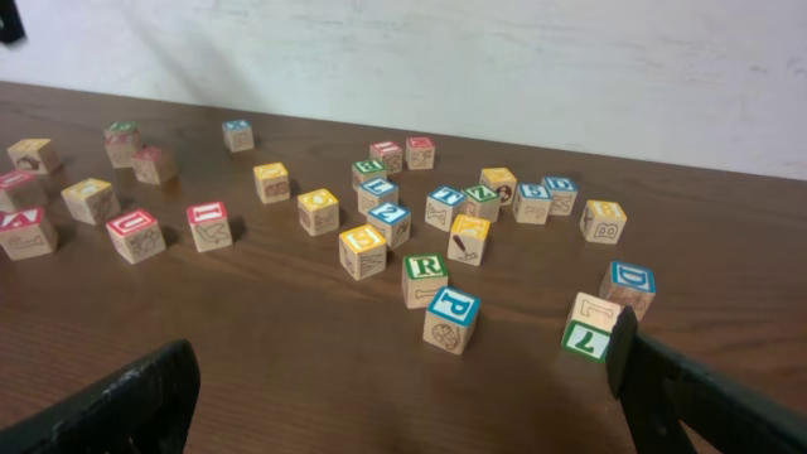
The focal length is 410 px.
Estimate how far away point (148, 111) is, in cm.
62.9
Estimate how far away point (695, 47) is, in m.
0.484
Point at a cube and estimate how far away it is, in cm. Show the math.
Location: (452, 310)
Edges: (439, 347), (461, 291)
Apparent span = √((461 - 439)² + (347 - 291)²) = 60 px
Real span ≈ 4.2 cm
Depth = focal length × real span / apparent span = 410 × 4.2 / 60 = 28.7 cm
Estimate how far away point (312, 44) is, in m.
0.572
